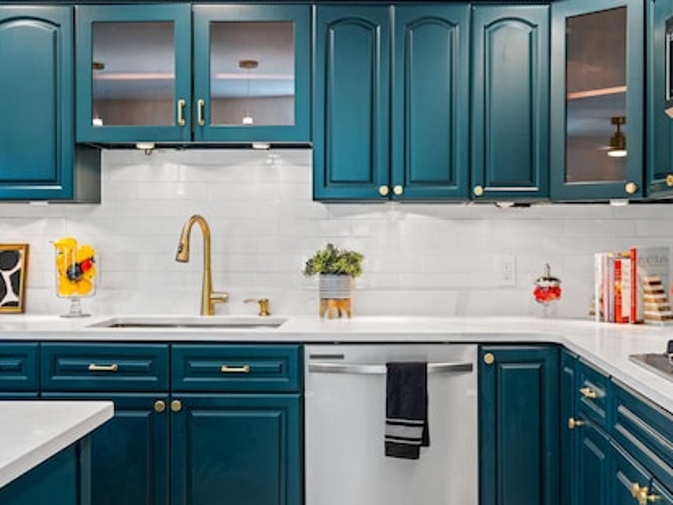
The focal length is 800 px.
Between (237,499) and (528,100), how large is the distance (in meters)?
1.93

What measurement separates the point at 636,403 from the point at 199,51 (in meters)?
2.23

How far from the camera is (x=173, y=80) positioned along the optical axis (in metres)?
3.34

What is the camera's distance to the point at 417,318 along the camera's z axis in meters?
3.45

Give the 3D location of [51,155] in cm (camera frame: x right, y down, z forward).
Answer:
(-117, -40, 341)

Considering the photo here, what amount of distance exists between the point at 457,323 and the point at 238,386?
0.91m

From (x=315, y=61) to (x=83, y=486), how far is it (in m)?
2.09

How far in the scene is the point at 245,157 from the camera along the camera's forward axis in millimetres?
3626

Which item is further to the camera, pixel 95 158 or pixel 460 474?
pixel 95 158

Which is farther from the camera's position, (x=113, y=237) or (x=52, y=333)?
(x=113, y=237)

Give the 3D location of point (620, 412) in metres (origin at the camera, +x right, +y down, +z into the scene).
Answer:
(0.78, 0.44, 2.14)

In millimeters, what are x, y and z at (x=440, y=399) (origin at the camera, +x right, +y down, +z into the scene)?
(389, 550, 2961)

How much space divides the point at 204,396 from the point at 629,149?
6.01 ft

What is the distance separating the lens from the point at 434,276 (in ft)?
11.7

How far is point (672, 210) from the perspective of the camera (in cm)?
338

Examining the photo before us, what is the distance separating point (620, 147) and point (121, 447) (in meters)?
2.18

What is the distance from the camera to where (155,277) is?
3.69m

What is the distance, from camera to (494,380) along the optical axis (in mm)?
2936

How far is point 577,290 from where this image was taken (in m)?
3.50

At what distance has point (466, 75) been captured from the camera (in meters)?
3.24
